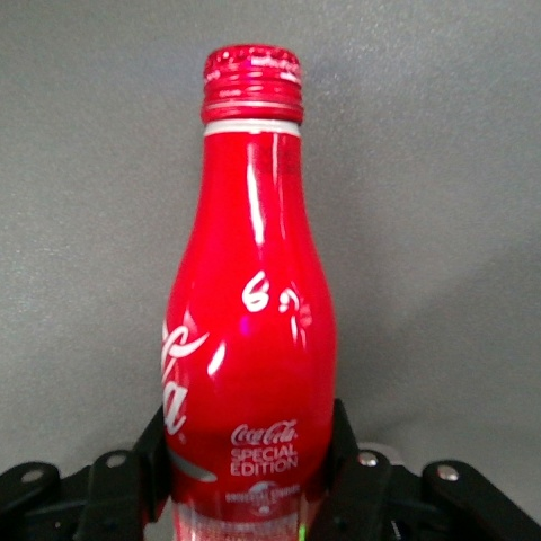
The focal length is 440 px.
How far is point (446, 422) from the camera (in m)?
0.159
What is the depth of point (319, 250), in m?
0.153
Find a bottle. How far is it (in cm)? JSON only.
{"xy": [248, 333], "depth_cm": 10.4}
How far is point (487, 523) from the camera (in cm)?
8.3
